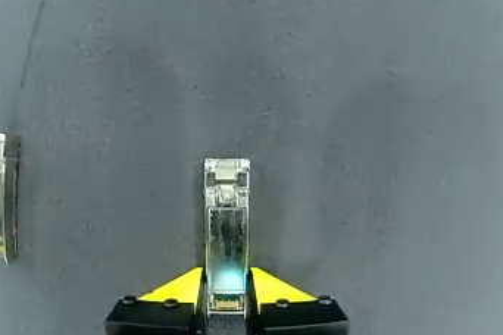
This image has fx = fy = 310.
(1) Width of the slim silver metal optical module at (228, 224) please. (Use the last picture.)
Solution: About 1.5 centimeters.
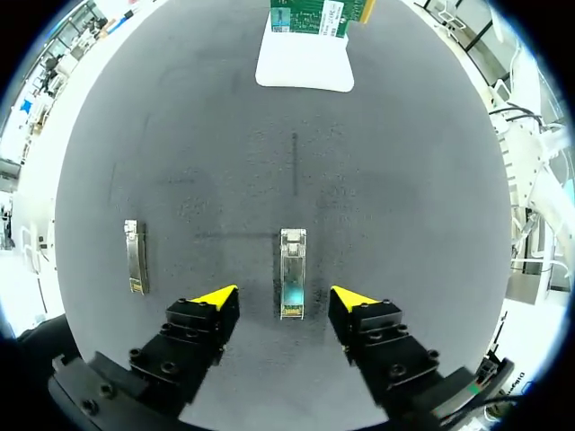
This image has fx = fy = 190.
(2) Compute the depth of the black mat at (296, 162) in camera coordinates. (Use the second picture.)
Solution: About 11.9 centimeters.
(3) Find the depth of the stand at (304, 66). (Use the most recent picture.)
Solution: About 12.0 centimeters.
